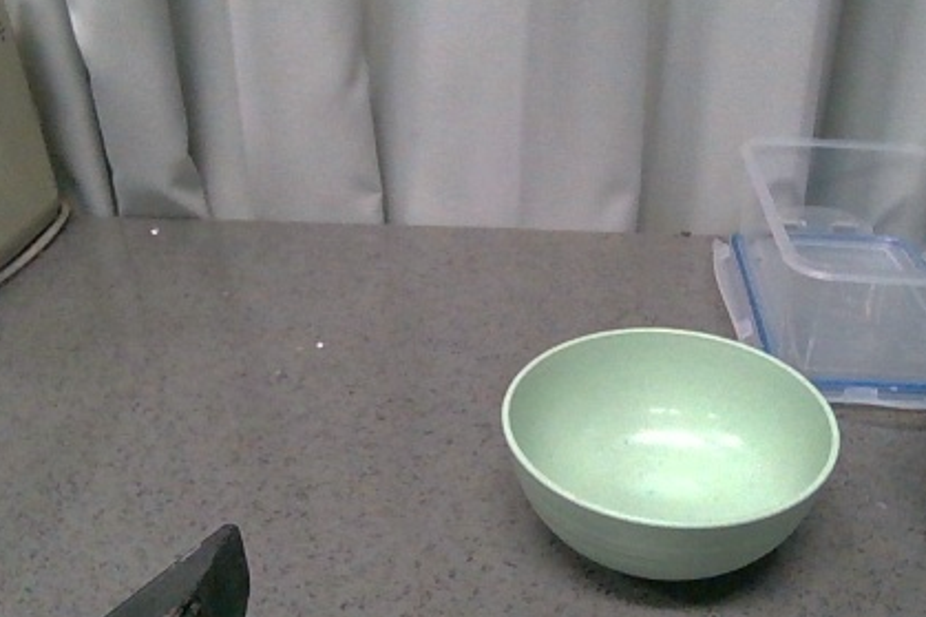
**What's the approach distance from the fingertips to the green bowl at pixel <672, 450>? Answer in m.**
0.262 m

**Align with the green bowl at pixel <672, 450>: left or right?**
right

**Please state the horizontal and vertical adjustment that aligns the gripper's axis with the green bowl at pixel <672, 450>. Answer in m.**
0.064 m right and 0.179 m down

